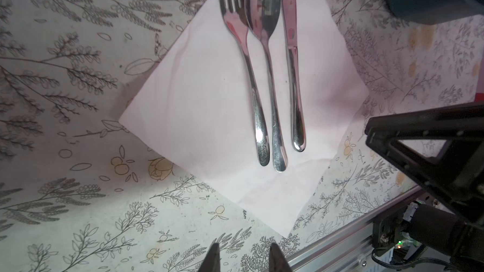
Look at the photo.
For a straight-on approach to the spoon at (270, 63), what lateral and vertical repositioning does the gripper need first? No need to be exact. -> Right 2 cm, up 8 cm.
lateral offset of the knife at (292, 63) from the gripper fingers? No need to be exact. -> Right 5 cm.
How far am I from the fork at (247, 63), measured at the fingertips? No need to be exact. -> 14 cm.
